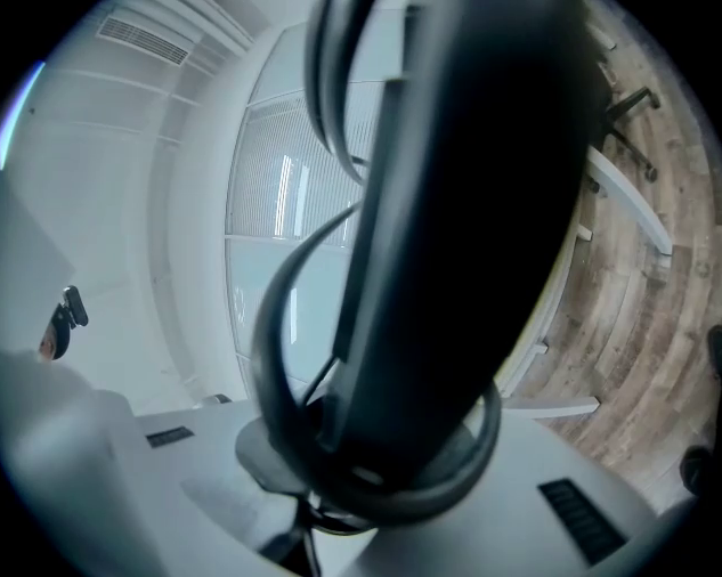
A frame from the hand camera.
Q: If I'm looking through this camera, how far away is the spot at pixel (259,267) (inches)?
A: 43.8 in
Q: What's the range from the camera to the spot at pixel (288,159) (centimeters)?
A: 87.0 cm
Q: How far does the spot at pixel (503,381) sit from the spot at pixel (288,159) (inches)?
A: 76.3 in
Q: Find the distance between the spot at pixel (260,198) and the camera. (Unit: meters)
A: 0.986 m
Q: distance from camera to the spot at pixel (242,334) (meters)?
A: 1.334 m
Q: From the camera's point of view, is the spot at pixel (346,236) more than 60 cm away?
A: yes
